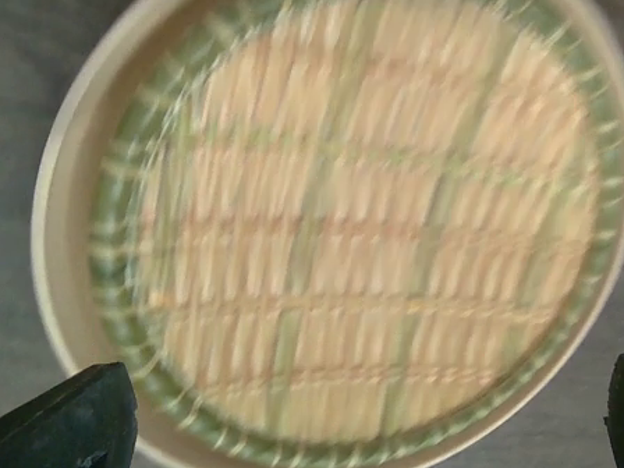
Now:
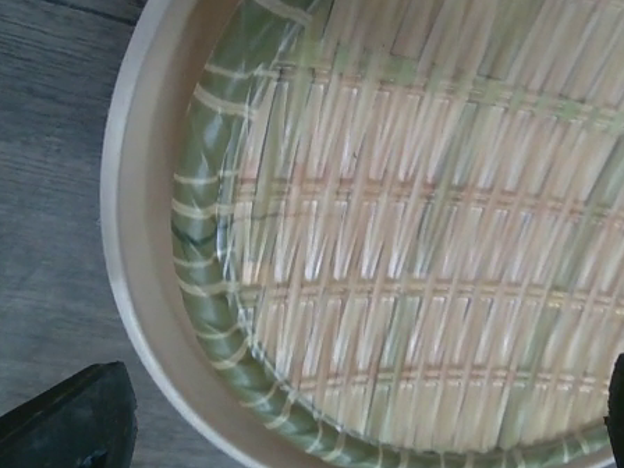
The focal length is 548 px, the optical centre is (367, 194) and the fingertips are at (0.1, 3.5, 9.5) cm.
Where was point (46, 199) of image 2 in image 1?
out of view
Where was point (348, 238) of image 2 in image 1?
[234, 266]
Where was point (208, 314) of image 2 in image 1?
[122, 333]
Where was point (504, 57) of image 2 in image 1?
[340, 123]
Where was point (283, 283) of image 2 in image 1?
[183, 305]
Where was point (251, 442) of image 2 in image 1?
[168, 442]
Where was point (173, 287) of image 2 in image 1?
[92, 316]
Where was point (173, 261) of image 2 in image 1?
[91, 294]
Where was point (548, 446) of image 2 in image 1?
[422, 431]
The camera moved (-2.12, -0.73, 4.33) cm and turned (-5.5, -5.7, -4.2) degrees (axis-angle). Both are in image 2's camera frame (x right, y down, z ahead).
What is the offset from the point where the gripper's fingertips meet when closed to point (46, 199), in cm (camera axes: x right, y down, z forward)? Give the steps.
Match in image 1: out of view, so can't triangulate
Depth ≈ 13.2 cm
Right of the camera = (x - centre x) × depth / focal length = (46 - 367) × 13.2 / 548 = -7.7 cm
Down from the camera = (y - centre y) × depth / focal length = (199 - 194) × 13.2 / 548 = 0.1 cm
Offset = (right, down, depth) - fingertips = (-7.7, 0.1, 13.2) - (0.1, 3.5, 9.5) = (-7.8, -3.4, 3.7) cm
Between the fingers? no
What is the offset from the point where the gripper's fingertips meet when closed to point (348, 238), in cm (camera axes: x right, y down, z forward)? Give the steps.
Match in image 1: (234, 266)
Lens distortion: small
Corrected for the turn = (234, 266) rotated by (5.5, 5.7, 4.2) degrees = (288, 204)
Parallax in x = 288 - 348 = -60 px
Pixels from centre = 288 - 367 = -79 px
Depth = (focal length × move right - pixels from centre × move ahead) / parallax = (548 × (-2.12) - (-79) × 4.33) / (-60) = (-1161.76 - (-342.07)) / (-60) = -819.69 / (-60) = 13.7 cm
Right of the camera = (x - centre x) × depth / focal length = (348 - 367) × 13.7 / 548 = -0.5 cm
Down from the camera = (y - centre y) × depth / focal length = (238 - 194) × 13.7 / 548 = 1.1 cm
Offset = (right, down, depth) - fingertips = (-0.5, 1.1, 13.7) - (0.1, 3.5, 9.5) = (-0.6, -2.4, 4.2) cm
Between the fingers? no
